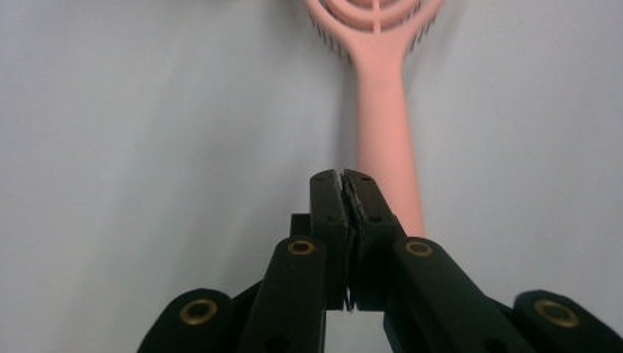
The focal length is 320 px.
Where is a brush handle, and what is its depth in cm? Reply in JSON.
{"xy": [385, 158], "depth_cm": 12.3}
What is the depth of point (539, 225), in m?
0.156
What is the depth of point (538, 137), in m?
0.162
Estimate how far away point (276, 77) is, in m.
0.175
